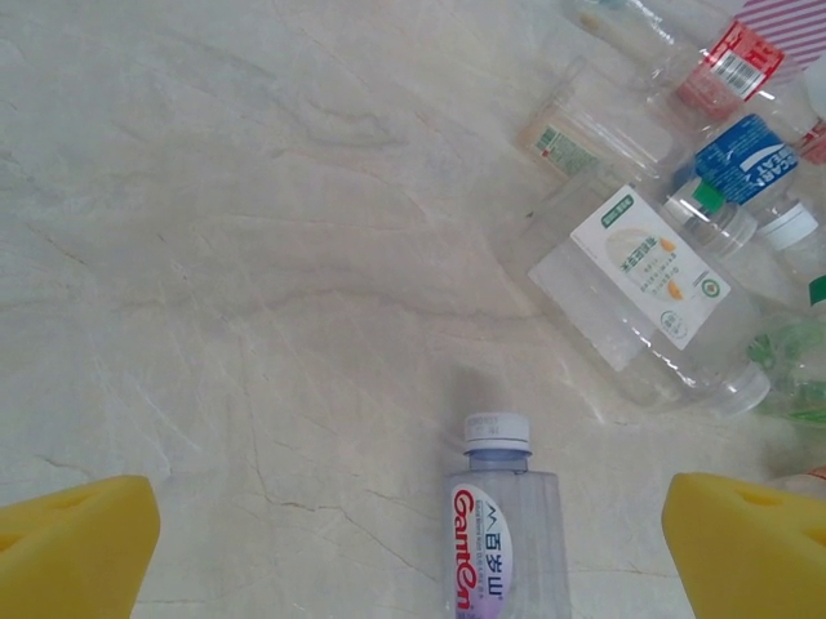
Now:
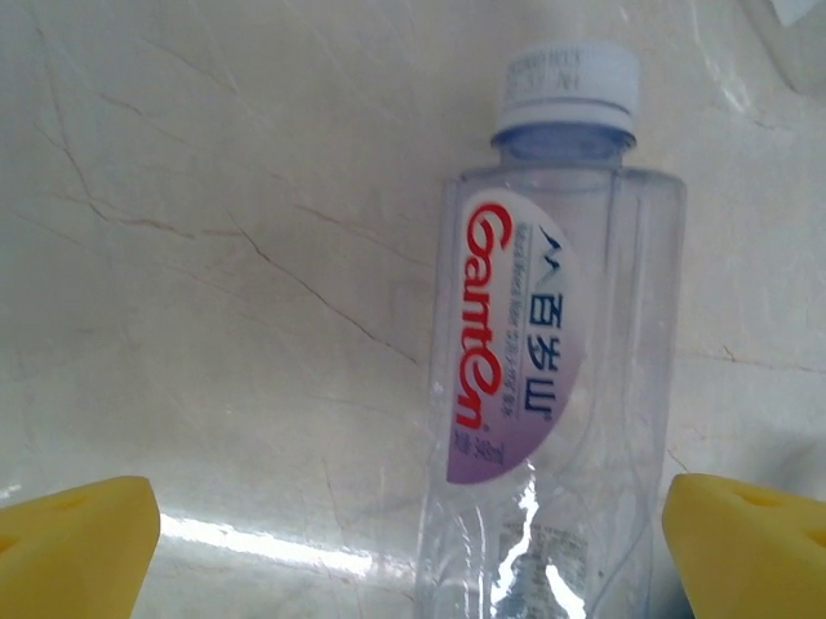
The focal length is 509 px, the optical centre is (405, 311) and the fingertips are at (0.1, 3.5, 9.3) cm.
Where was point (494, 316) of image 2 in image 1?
[470, 546]
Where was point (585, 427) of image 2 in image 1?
[521, 604]
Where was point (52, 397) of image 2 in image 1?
[235, 608]
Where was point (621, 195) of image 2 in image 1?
[521, 483]
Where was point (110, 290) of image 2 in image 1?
[270, 542]
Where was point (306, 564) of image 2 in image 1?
out of view
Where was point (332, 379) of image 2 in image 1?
[387, 593]
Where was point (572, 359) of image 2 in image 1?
[508, 565]
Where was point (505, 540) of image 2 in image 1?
out of view
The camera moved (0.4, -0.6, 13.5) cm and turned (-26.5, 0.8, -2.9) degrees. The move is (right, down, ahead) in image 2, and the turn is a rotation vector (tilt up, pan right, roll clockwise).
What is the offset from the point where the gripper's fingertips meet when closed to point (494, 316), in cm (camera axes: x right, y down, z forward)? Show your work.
Match in image 1: (470, 546)
Lens distortion: small
Without the rotation = (470, 546) rotated by (26.5, -0.8, 2.9) degrees = (452, 298)
Shift in x = 452 - 494 = -42 px
Pixels from centre = 452 - 405 = 47 px
Depth = (focal length * move right - pixels from centre * move ahead) / shift = (509 * 0.4 - 47 * 13.5) / (-42) = (203.6 - 634.5) / (-42) = -430.9 / (-42) = 10.3 cm
Right of the camera = (x - centre x) * depth / focal length = (494 - 405) * 10.3 / 509 = 1.8 cm
Down from the camera = (y - centre y) * depth / focal length = (316 - 311) * 10.3 / 509 = 0.1 cm
Offset = (right, down, depth) - fingertips = (1.8, 0.1, 10.3) - (0.1, 3.5, 9.3) = (1.7, -3.4, 1.0) cm
Between the fingers? no
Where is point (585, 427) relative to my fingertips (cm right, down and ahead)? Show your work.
Match in image 1: (521, 604)
Lens distortion: small
Without the rotation = (521, 604) rotated by (26.5, -0.8, 2.9) degrees = (491, 346)
Shift in x = 491 - 585 = -94 px
Pixels from centre = 491 - 405 = 86 px
Depth = (focal length * move right - pixels from centre * move ahead) / shift = (509 * 0.4 - 86 * 13.5) / (-94) = (203.6 - 1161) / (-94) = -957.4 / (-94) = 10.2 cm
Right of the camera = (x - centre x) * depth / focal length = (585 - 405) * 10.2 / 509 = 3.6 cm
Down from the camera = (y - centre y) * depth / focal length = (427 - 311) * 10.2 / 509 = 2.3 cm
Offset = (right, down, depth) - fingertips = (3.6, 2.3, 10.2) - (0.1, 3.5, 9.3) = (3.5, -1.2, 0.9) cm
Between the fingers? maybe
